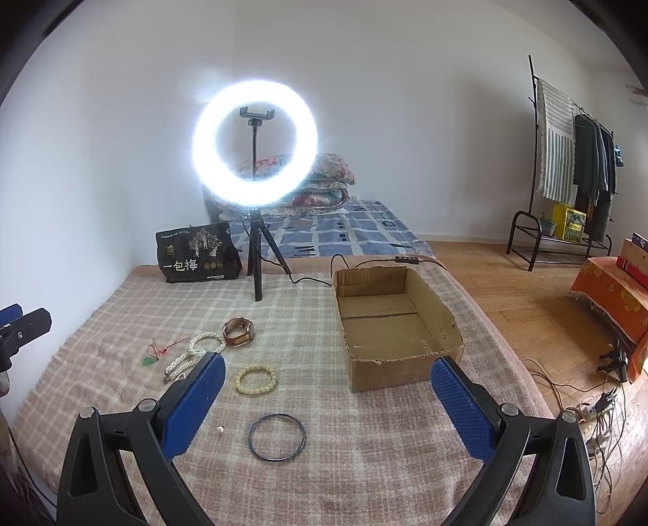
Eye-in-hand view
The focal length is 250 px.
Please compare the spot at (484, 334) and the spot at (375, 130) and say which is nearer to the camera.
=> the spot at (484, 334)
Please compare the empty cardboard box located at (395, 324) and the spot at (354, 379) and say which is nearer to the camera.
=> the spot at (354, 379)
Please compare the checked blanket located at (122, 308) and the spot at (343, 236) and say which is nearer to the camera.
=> the checked blanket located at (122, 308)
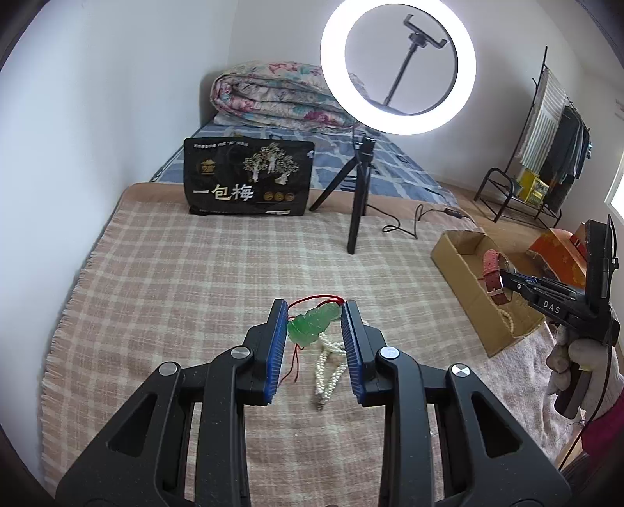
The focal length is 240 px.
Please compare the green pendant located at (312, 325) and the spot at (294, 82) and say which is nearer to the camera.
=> the green pendant located at (312, 325)
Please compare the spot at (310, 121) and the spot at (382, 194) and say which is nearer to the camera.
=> the spot at (382, 194)
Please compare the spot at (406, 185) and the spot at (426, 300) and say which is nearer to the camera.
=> the spot at (426, 300)
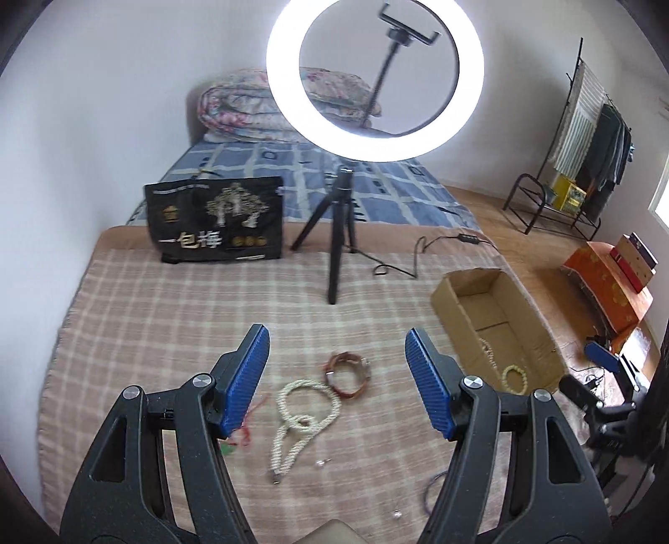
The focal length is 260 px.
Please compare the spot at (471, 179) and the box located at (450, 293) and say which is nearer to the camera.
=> the box located at (450, 293)
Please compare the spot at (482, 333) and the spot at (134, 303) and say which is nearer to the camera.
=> the spot at (134, 303)
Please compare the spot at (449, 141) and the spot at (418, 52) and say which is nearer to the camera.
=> the spot at (418, 52)
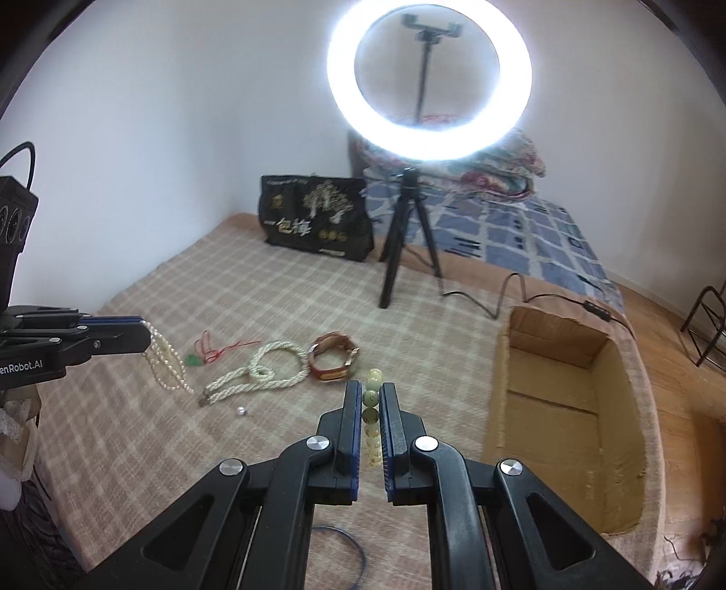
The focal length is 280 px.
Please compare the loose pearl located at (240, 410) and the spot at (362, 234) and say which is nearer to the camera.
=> the loose pearl located at (240, 410)
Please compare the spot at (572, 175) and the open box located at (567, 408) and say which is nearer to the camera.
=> the open box located at (567, 408)
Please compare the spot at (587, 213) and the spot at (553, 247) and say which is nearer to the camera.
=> the spot at (553, 247)
